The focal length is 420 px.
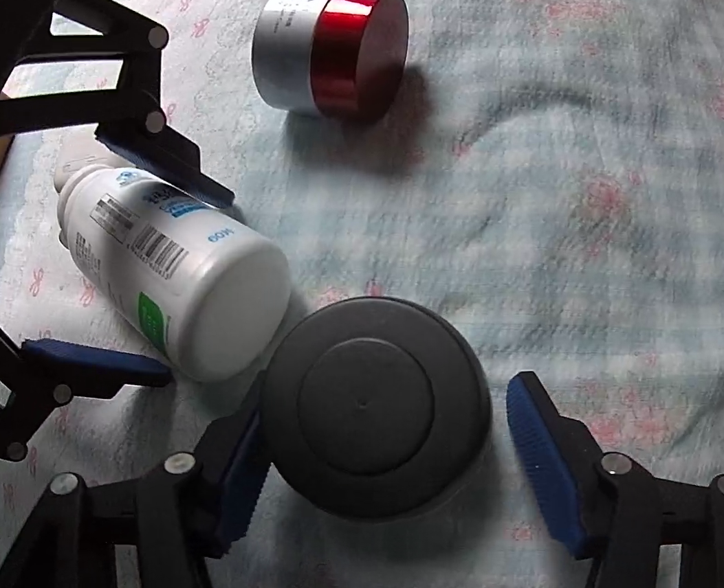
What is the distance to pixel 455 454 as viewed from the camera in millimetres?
81

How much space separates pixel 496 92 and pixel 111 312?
0.181m

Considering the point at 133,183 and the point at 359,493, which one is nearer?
the point at 359,493

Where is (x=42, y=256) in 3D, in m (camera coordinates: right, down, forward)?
(-0.175, -0.017, 0.180)

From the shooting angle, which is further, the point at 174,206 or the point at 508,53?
the point at 508,53

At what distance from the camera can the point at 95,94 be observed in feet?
0.296

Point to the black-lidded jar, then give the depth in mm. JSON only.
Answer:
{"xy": [376, 408], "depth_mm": 85}

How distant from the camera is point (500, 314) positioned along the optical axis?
124mm

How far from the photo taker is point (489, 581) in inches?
3.99

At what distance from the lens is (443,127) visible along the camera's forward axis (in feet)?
0.469

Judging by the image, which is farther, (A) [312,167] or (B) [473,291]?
(A) [312,167]

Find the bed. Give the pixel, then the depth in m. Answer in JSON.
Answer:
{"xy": [633, 145], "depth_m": 0.125}

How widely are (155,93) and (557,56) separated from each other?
152mm

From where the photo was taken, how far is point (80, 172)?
0.464ft

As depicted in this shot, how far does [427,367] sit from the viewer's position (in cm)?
8.7

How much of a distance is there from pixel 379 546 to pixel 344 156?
133 mm

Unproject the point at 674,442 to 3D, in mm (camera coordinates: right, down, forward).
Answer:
(97, 49, 100)

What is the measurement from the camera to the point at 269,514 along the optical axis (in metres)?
0.121

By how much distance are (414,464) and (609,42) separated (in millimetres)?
180
